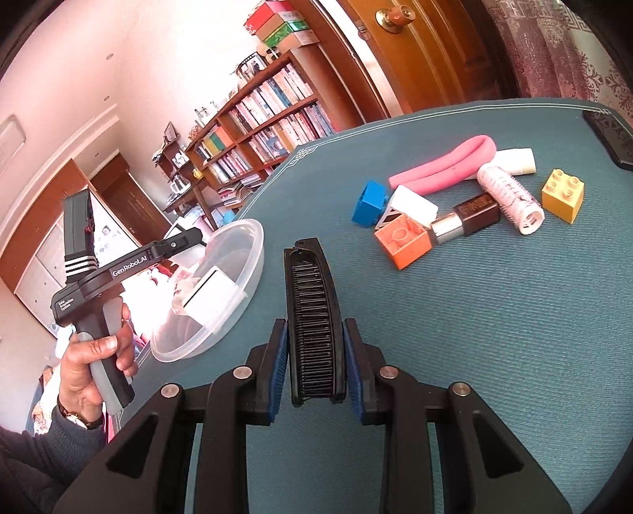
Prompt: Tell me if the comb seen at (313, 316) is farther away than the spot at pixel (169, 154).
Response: No

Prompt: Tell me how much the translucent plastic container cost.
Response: Can't tell from the photo.

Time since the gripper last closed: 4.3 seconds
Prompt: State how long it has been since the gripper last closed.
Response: 4.3 seconds

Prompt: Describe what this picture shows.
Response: A black gripper holds a dark ribbed object over a green table with toy blocks, a plastic container and other small items, while a hand holds another device at the left of a room with a bookcase.

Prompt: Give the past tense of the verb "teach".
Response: Taught

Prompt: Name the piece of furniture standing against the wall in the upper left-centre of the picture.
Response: It is a wooden bookcase filled with books.

